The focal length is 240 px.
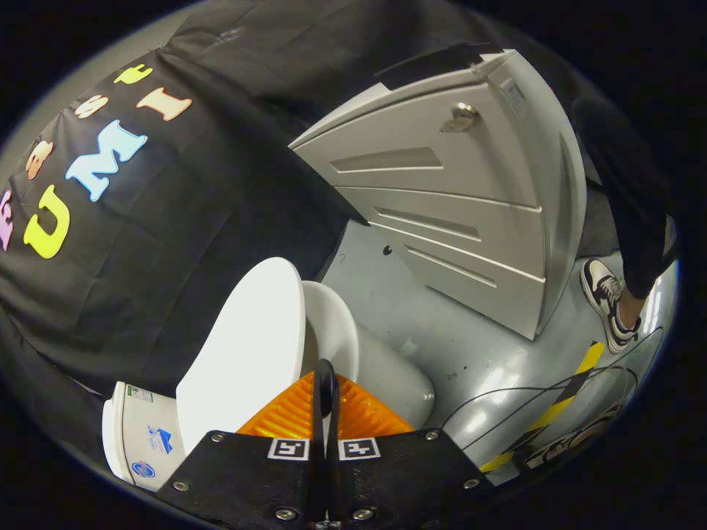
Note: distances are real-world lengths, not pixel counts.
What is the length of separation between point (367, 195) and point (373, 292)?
1.639 ft

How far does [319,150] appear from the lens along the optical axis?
0.31 metres

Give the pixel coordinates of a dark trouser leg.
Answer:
(632, 199)

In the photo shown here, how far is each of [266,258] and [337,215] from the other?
48.0 centimetres

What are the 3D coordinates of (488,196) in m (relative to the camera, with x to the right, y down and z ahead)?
(0.122, -0.071, 0.184)

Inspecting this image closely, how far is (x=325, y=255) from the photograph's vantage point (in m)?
1.23

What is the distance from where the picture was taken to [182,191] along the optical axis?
735 millimetres

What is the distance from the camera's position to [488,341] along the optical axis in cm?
46.4

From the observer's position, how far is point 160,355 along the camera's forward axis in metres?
0.72

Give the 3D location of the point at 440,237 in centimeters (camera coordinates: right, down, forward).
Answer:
(12.7, -4.6, 33.2)

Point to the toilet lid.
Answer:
(245,353)

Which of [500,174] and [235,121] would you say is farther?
[235,121]

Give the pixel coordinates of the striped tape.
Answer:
(562,397)

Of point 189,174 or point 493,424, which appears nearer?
point 493,424

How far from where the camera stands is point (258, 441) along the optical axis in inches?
2.27

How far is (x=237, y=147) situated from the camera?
2.784ft

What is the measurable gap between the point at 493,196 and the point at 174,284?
101.8 cm

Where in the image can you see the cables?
[526, 403]

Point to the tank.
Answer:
(135,434)

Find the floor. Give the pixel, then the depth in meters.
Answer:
(440, 324), 0.580 meters

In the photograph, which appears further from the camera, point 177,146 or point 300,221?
point 300,221

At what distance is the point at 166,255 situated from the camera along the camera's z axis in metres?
0.73

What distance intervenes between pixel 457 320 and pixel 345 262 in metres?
0.62
